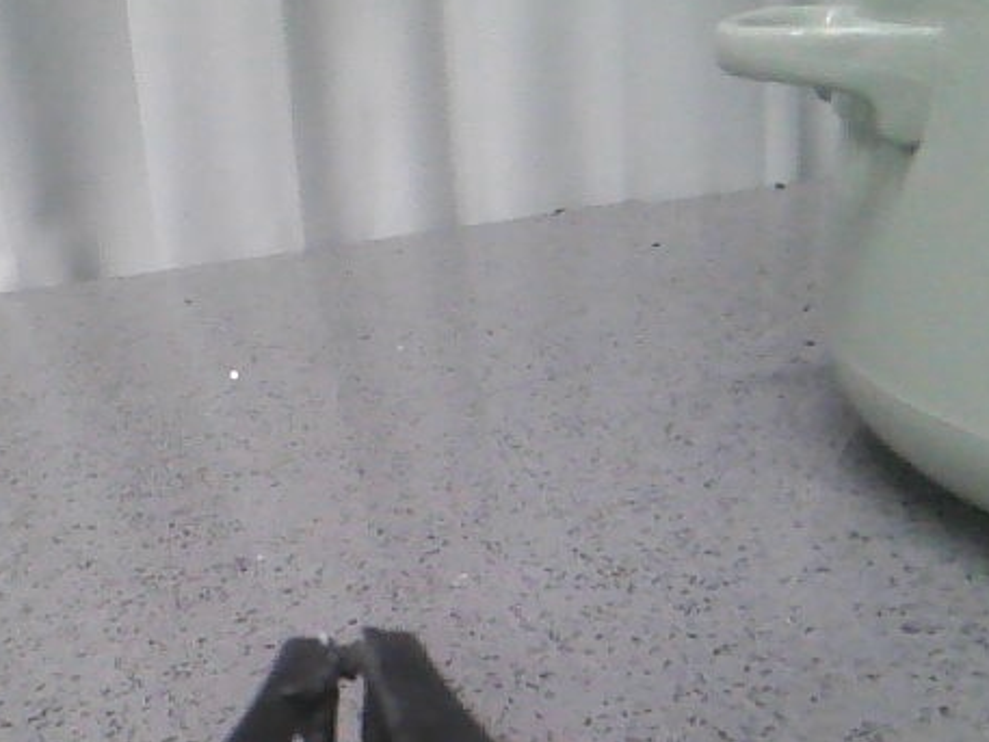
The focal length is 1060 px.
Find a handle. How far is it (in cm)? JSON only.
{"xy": [827, 44], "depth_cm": 24.0}
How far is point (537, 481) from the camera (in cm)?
33.7
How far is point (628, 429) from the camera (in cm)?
36.1
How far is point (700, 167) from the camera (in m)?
0.63
